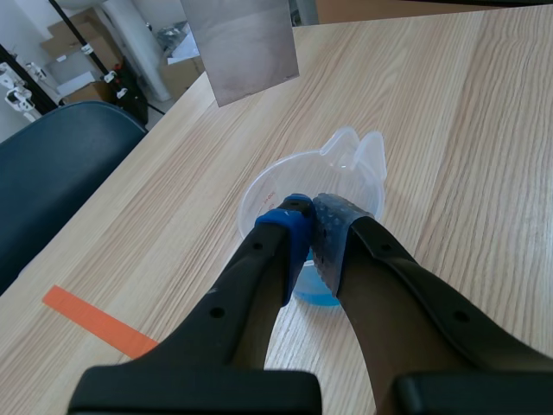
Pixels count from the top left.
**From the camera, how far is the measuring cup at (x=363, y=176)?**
22.6 centimeters.

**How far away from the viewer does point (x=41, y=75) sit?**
155.4 centimeters.

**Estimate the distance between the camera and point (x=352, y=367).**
22.6 centimeters.

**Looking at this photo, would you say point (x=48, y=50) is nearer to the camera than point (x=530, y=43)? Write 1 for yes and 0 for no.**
0

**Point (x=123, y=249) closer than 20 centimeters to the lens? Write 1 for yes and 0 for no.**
0

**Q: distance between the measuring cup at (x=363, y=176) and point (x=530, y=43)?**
32.1 centimeters.

